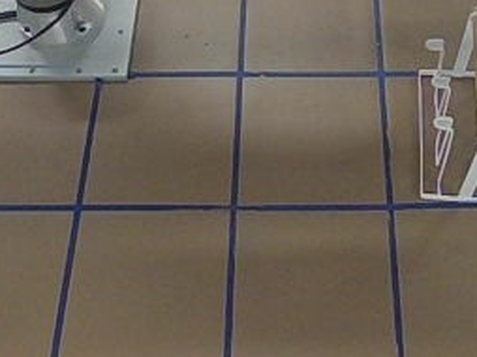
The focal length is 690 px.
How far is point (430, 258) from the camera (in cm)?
102.3
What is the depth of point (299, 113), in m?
1.143
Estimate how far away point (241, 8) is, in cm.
124.8
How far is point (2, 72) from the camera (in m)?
1.175
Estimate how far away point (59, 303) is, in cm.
99.2
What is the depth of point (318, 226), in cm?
104.8
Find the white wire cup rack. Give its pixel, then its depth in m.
(464, 138), 1.109 m
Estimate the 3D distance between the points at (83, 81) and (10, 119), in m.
0.131
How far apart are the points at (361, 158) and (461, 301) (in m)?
0.261
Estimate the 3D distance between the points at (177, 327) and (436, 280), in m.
0.375
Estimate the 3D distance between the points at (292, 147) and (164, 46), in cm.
30.3
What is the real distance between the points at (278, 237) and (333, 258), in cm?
8.7
